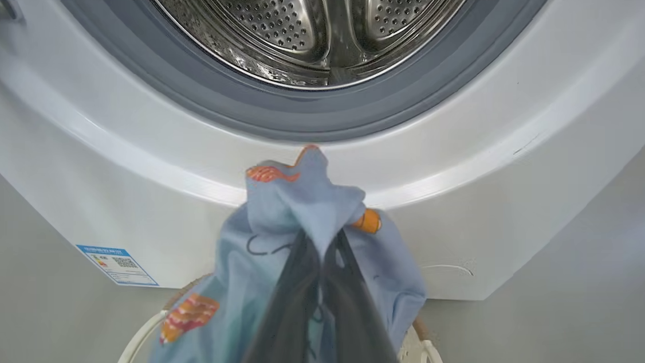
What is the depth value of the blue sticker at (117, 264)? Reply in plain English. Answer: Relative to the camera, the blue sticker at (117, 264) sits at a depth of 36.8cm.
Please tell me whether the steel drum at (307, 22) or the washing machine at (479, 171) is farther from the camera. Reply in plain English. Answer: Between the steel drum at (307, 22) and the washing machine at (479, 171), the one lying at greater depth is the steel drum.
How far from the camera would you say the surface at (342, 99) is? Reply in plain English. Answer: Looking through the camera, the surface at (342, 99) is about 22.9cm away.
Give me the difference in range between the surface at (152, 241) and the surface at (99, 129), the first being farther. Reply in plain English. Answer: Depth-wise, the surface at (152, 241) exceeds the surface at (99, 129) by 9.5cm.
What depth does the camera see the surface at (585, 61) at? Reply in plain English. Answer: The depth of the surface at (585, 61) is 18.0cm.
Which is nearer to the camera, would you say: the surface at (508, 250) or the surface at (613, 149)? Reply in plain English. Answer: From the camera's viewpoint, the closer of the surface at (508, 250) and the surface at (613, 149) is the surface at (613, 149).
